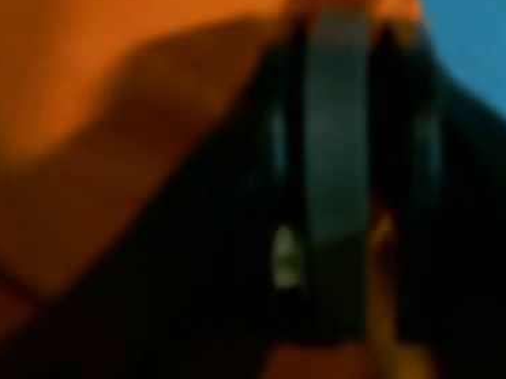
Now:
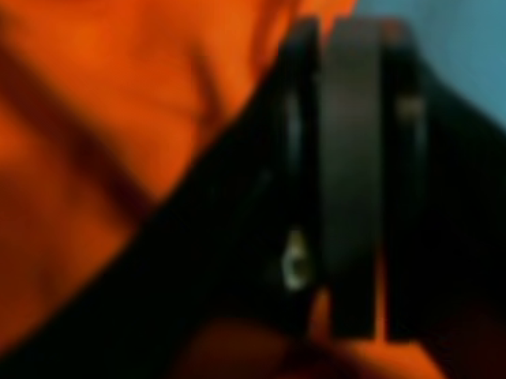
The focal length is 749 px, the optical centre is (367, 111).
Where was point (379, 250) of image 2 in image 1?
on the gripper
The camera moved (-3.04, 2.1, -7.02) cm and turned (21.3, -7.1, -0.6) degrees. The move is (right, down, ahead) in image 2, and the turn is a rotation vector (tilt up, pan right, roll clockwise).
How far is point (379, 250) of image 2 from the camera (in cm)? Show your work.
Match in image 1: it moves with the camera, so can't triangulate
Depth: about 9.5 cm
